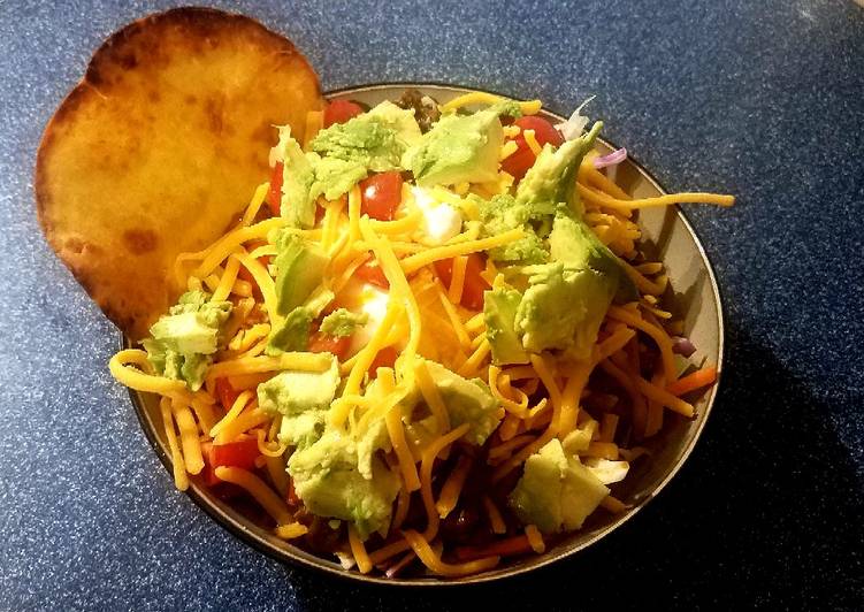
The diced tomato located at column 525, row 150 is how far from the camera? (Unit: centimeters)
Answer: roughly 41 centimeters
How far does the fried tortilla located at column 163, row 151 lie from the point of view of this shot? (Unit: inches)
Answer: roughly 16 inches
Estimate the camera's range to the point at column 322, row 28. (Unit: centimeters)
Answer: roughly 54 centimeters
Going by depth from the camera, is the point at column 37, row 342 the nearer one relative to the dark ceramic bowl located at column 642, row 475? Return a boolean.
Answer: false
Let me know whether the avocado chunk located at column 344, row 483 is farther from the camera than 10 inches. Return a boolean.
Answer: true
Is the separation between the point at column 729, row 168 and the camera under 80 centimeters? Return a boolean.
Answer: true
